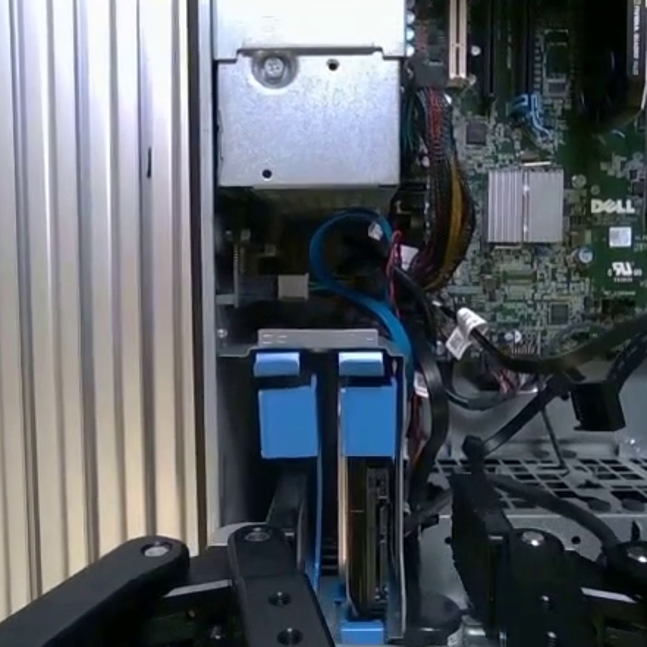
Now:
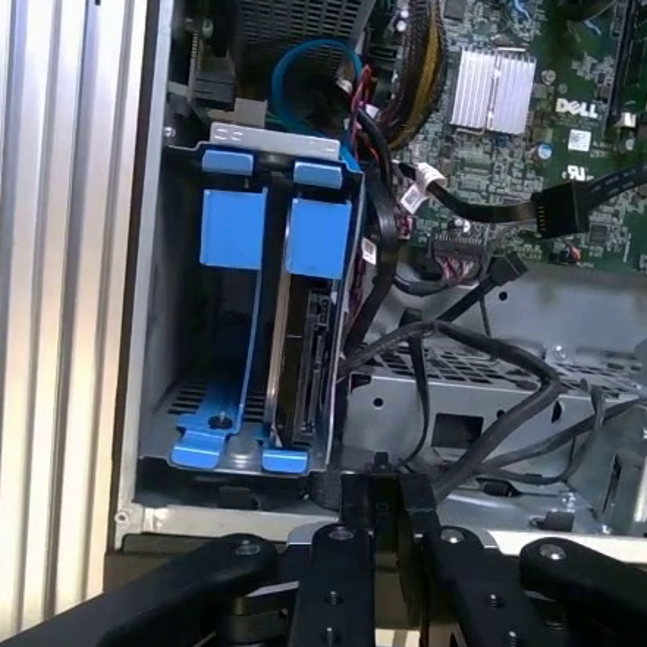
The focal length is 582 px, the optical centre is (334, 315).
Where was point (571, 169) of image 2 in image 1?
[616, 266]
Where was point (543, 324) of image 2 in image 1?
hidden
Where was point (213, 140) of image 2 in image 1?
[261, 344]
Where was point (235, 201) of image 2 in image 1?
[287, 397]
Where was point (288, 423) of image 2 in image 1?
[361, 592]
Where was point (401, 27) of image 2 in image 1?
[426, 162]
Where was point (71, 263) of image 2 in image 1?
[146, 413]
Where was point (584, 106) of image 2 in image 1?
[620, 203]
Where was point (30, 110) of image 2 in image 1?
[98, 281]
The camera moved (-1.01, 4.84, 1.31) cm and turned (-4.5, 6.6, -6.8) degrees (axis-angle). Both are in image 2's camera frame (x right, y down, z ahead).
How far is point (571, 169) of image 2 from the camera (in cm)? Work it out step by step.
Same point in image 1: (616, 266)
Lens distortion: small
Corrected for the turn = (616, 266) rotated by (4.5, -6.6, 6.8) degrees = (545, 252)
Parallax in y = 252 - 169 = 83 px
Pixels from centre = 252 - 315 = -63 px
Depth = (focal length * move down - pixels from centre * move ahead) / parallax = (582 * 4.84 - (-63) * 1.31) / 83 = (2816.88 - (-82.53)) / 83 = 2899.41 / 83 = 34.9 cm
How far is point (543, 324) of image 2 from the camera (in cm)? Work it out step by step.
Same point in image 1: hidden, so can't triangulate
Depth: about 37.1 cm
